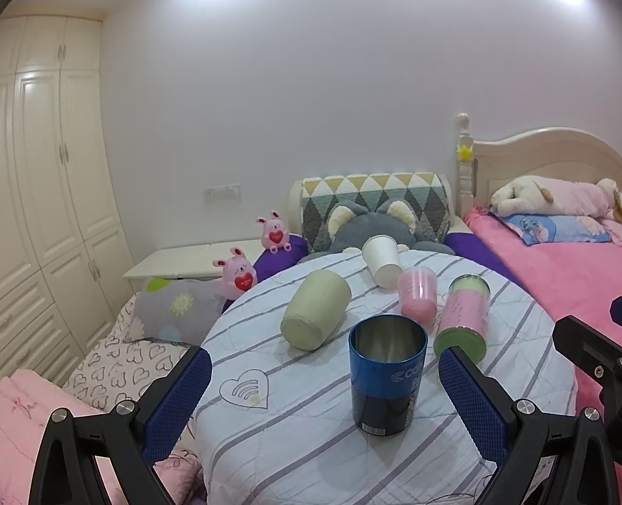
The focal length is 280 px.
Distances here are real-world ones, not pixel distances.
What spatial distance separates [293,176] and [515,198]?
1.10 meters

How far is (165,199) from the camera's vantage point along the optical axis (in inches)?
60.68

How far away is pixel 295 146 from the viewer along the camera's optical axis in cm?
128.5

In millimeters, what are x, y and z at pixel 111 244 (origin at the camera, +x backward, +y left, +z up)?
(-1583, 1418, 83)

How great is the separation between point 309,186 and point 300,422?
3.642ft

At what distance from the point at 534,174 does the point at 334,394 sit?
1477 millimetres

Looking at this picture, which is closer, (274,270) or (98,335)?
(274,270)

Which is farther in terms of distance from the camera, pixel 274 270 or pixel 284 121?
pixel 284 121

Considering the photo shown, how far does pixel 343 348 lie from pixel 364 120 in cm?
113.6

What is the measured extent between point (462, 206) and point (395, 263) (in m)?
0.98

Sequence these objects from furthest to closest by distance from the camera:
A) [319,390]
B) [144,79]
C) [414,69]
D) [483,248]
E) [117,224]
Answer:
[117,224], [144,79], [414,69], [483,248], [319,390]

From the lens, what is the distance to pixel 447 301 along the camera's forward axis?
32.4cm

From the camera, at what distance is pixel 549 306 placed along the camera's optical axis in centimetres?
51.6

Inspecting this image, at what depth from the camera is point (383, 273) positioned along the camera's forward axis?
453 mm

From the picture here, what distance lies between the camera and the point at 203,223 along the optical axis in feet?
5.12

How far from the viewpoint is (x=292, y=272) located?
56.8cm

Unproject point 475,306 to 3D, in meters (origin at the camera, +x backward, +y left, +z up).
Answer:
(-0.280, -0.195, -0.062)

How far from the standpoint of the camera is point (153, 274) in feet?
4.30

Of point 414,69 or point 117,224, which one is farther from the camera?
point 117,224

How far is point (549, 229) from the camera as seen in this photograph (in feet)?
2.71

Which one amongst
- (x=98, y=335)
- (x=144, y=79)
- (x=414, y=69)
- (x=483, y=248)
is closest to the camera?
(x=483, y=248)

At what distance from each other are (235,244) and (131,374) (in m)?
0.90

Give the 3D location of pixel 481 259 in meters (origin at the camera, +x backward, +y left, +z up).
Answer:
(-0.792, -0.567, -0.015)
